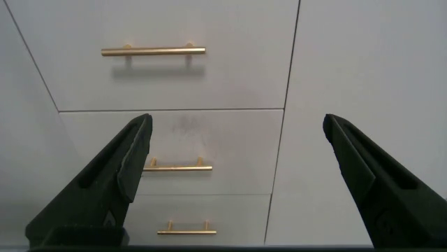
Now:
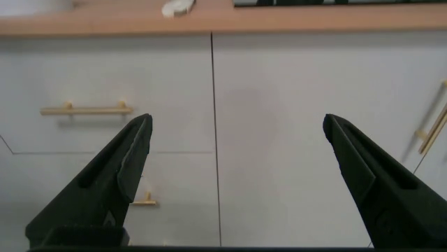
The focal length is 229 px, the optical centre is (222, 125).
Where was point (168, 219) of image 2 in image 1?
[214, 192]
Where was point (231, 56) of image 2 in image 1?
out of view
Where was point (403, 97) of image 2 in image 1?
out of view
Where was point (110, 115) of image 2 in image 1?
[174, 60]
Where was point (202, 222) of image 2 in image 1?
[249, 195]
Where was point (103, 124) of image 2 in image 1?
[163, 71]
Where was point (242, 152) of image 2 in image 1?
[309, 106]
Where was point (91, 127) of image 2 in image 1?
[150, 76]
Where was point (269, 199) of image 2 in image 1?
[327, 166]
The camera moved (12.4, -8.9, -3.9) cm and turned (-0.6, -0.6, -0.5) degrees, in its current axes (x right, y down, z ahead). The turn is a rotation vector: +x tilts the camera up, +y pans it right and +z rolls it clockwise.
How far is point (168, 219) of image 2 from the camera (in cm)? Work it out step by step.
Match in image 1: (214, 192)
Lens distortion: small
Corrected for the turn = (214, 192) rotated by (0.6, 0.6, 0.5) degrees = (216, 189)
Parallax in x = 216 − 168 = 48 px
Pixels from centre = 216 − 222 = -6 px
Depth = (focal length × move right − pixels from centre × move ahead) ÷ parallax = (229 × 12.4 − (-6) × (-3.9)) ÷ 48 = (2839.6 − 23.4) ÷ 48 = 2816.2 ÷ 48 = 58.7 cm
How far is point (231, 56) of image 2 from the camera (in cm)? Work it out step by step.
Match in image 1: out of view, so can't triangulate
Depth ≈ 33.7 cm
